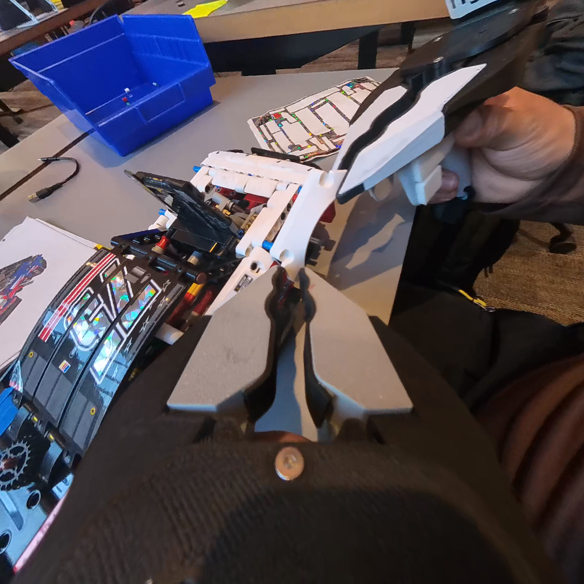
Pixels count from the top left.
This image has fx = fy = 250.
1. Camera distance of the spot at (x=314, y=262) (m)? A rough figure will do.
0.21 m
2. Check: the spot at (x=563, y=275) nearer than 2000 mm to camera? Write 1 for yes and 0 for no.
1
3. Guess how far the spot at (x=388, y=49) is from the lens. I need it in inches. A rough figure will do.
76 in
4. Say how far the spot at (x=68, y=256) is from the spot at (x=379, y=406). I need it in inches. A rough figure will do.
14 in
